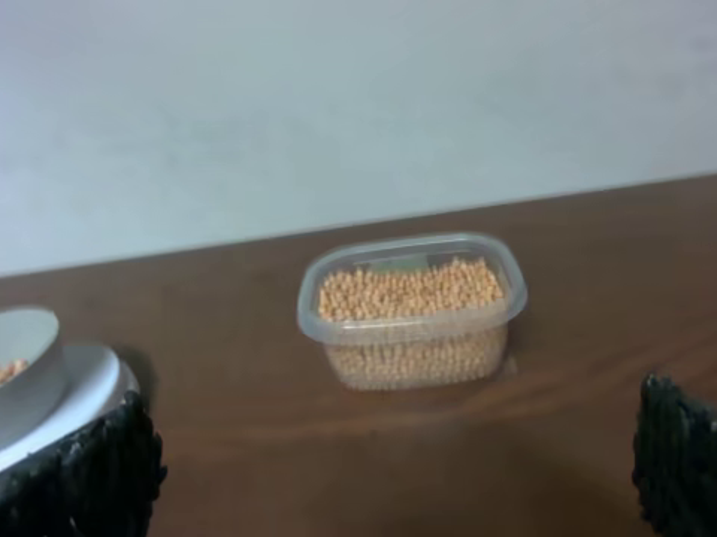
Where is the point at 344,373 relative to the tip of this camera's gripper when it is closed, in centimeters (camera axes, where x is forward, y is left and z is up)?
(26.0, 1.5, -4.2)

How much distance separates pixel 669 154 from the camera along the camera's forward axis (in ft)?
1.956

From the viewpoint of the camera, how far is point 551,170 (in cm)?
60.5

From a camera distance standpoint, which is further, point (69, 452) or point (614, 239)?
point (614, 239)

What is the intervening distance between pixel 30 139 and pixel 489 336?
1.880 ft

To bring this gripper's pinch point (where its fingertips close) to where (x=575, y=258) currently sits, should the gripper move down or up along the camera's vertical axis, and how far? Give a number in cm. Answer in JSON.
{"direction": "up", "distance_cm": 4.4}

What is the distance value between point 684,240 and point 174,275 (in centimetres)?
56.6

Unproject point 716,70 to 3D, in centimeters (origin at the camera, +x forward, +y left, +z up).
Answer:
(54.9, -42.7, 23.6)

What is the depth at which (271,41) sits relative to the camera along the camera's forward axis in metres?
0.534

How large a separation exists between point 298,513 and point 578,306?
282 mm

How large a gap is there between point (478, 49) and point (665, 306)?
338 mm

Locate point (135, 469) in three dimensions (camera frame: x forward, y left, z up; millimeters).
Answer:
(92, 42, -38)

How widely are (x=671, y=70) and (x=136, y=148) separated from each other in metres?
0.641

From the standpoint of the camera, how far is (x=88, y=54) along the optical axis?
1.769 feet

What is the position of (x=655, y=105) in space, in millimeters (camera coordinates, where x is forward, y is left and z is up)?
(567, -362, 199)

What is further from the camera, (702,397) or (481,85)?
(481,85)

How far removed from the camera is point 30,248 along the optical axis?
648 millimetres

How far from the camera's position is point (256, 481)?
31.0 cm

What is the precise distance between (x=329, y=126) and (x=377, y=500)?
1.398 ft

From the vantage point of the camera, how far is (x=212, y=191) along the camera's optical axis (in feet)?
2.012

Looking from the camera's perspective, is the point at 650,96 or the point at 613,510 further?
the point at 650,96

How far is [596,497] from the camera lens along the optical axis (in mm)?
260

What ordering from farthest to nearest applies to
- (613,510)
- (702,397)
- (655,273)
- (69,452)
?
(655,273) → (702,397) → (613,510) → (69,452)

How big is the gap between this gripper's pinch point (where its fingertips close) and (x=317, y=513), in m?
0.219

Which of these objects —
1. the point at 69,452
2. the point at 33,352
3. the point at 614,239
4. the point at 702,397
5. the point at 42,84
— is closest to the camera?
the point at 69,452

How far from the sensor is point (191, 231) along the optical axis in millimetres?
640

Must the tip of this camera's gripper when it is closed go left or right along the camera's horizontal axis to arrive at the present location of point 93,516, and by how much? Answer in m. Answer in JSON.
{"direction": "left", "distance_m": 0.049}
